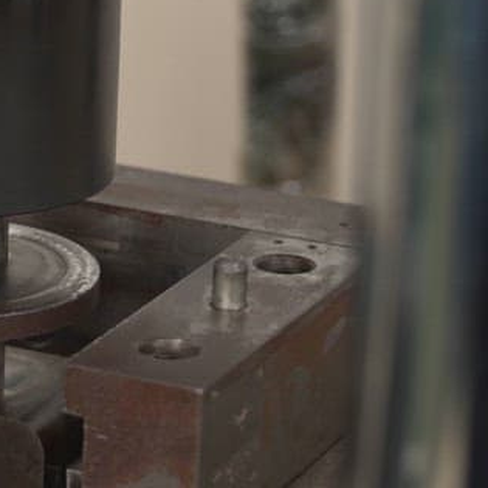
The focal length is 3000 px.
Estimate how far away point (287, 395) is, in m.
1.057
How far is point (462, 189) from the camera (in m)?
0.666
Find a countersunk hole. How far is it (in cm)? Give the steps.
Position in the image: (169, 349)
Edges: (137, 347), (200, 349)
Size in the image = sqrt((200 - 137)^2 + (349 - 347)^2) = 63 px
Real size: about 2.2 cm
Distance = focal length * real size / size in the image = 3000 * 2.2 / 63 = 104.8 cm
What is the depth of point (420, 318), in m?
0.672
